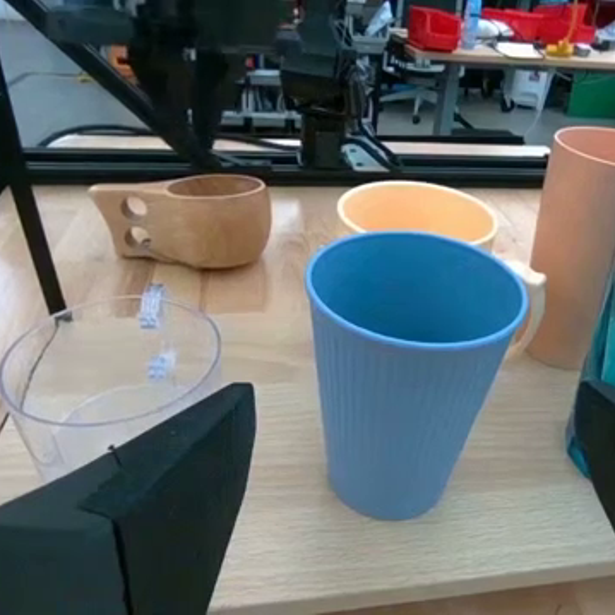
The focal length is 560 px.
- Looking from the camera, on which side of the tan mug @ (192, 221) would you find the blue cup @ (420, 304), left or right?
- Right
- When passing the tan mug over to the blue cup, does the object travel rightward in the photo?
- Yes
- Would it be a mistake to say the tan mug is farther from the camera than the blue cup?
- No
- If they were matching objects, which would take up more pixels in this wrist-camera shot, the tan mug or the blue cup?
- The blue cup
